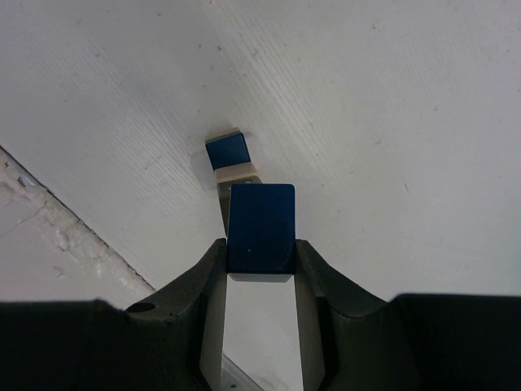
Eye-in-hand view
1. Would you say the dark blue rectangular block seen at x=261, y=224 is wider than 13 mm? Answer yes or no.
Yes
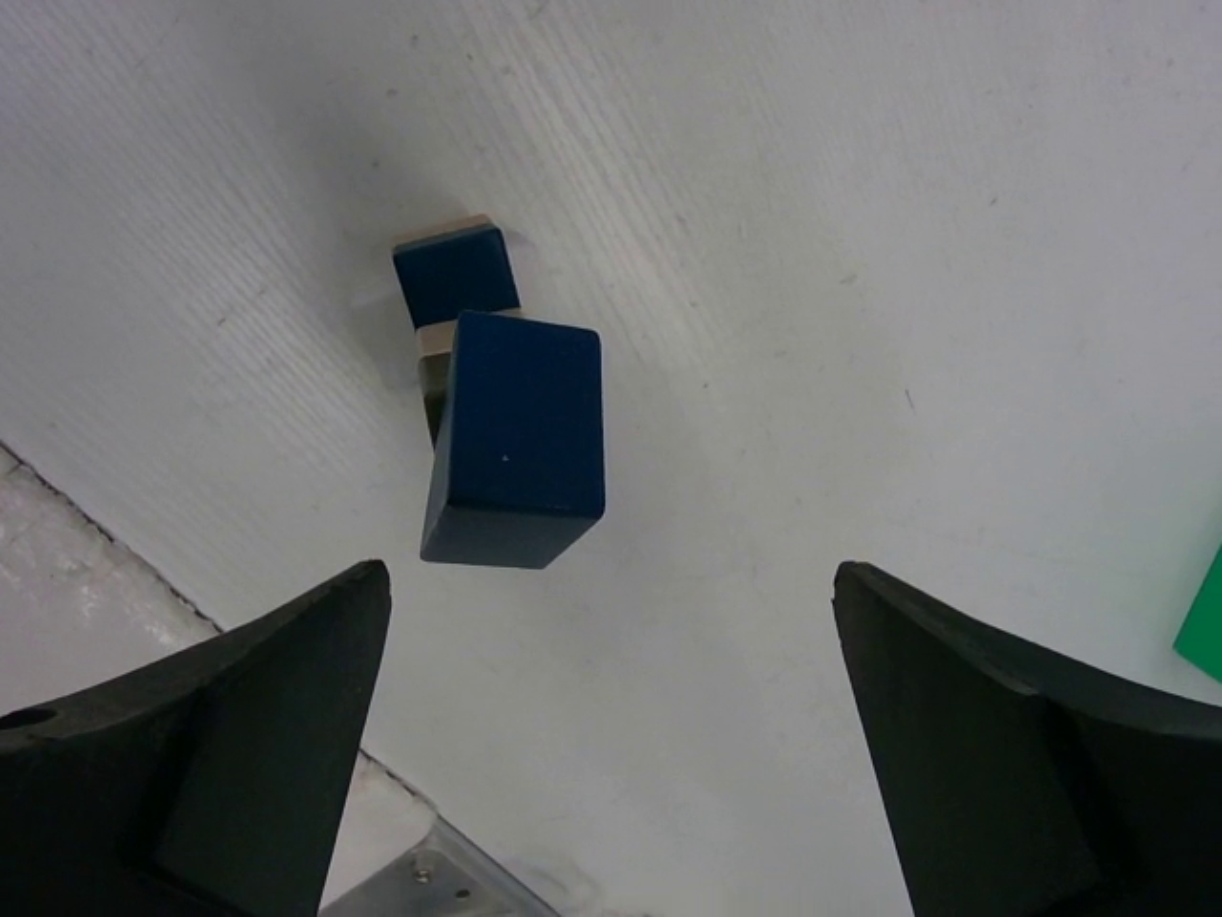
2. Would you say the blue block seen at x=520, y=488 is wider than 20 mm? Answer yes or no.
Yes
